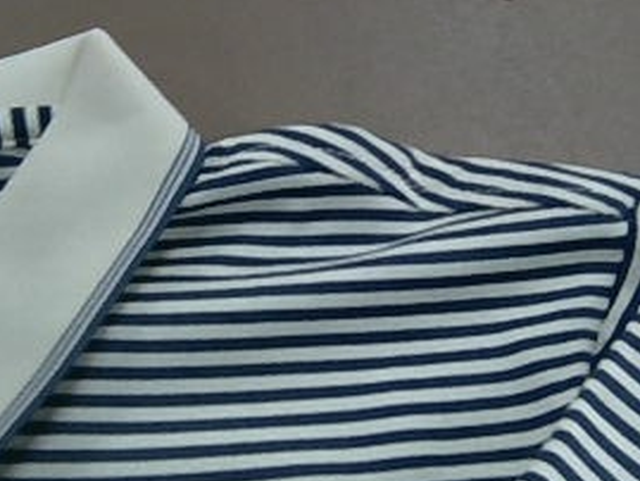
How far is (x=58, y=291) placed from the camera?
256 millimetres

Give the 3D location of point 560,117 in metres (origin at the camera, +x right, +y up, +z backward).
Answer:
(0.063, 0.032, -0.289)

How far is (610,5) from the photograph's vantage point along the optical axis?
0.306 metres

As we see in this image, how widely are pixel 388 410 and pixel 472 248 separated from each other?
44 mm

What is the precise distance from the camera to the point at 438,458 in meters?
0.244

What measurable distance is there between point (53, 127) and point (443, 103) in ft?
0.331

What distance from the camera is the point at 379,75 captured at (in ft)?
0.973

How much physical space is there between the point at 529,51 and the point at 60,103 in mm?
125

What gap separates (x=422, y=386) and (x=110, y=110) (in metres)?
0.102

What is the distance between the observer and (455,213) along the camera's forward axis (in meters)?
0.271

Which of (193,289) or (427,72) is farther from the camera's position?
(427,72)

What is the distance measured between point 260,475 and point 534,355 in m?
0.068

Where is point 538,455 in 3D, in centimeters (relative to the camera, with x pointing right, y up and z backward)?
(4.5, -4.4, -22.3)

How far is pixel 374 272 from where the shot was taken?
0.849 feet

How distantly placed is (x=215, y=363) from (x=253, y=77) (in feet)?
0.277

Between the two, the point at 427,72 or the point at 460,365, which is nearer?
the point at 460,365

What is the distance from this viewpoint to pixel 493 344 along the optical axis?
25.6 centimetres

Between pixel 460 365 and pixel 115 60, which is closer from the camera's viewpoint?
pixel 460 365

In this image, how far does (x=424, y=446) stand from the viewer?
0.245 meters

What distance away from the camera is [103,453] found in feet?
0.810

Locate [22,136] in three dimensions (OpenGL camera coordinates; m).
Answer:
(-0.075, 0.026, -0.278)
